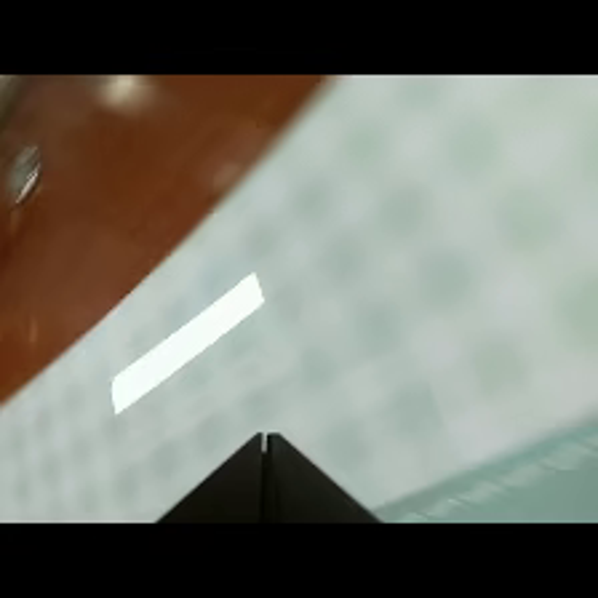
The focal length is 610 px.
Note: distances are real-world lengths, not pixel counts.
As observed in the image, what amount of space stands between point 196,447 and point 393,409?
242 millimetres

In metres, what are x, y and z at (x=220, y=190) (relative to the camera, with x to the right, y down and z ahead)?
(-0.046, -0.164, 0.707)

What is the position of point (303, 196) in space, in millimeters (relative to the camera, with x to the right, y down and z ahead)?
(44, -138, 622)

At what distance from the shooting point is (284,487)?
153 mm

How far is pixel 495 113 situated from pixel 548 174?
0.250ft

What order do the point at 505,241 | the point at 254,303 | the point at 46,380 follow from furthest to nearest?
the point at 46,380
the point at 254,303
the point at 505,241

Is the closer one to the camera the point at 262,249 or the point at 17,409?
the point at 262,249

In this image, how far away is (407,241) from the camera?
54.0 centimetres

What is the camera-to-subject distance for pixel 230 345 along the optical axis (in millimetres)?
661

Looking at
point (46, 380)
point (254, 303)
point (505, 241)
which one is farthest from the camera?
point (46, 380)

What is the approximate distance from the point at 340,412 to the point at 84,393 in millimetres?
403

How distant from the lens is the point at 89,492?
777 millimetres

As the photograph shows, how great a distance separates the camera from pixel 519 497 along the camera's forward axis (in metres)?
0.449

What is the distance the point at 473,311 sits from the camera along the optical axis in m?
0.493

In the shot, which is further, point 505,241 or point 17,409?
point 17,409

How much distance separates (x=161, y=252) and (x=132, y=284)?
0.062 meters

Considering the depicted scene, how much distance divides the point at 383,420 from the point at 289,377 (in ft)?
0.366

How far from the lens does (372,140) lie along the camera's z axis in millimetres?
577

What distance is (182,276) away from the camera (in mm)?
726

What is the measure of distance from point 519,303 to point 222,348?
31.4 centimetres

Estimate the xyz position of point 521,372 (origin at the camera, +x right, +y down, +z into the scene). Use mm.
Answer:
(197, 30, 461)

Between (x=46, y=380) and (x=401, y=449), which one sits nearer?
(x=401, y=449)

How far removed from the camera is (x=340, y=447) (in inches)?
21.86
